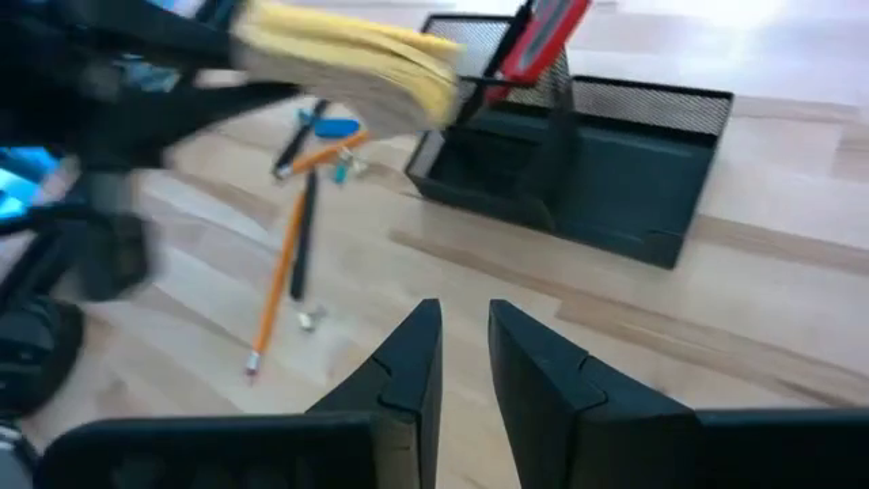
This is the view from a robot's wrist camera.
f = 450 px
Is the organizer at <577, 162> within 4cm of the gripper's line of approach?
No.

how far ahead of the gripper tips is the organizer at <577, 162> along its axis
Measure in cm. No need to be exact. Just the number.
25

